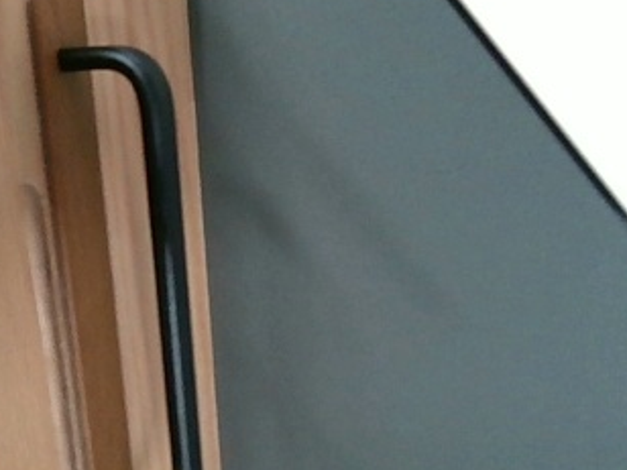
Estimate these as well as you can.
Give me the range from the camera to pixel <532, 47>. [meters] 0.330 m
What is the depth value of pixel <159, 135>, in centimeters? 22.6 cm
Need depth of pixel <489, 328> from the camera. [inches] 14.4 in
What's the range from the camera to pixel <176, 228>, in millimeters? 232 mm
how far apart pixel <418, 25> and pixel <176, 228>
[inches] 6.3 in
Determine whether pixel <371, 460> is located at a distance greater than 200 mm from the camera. yes
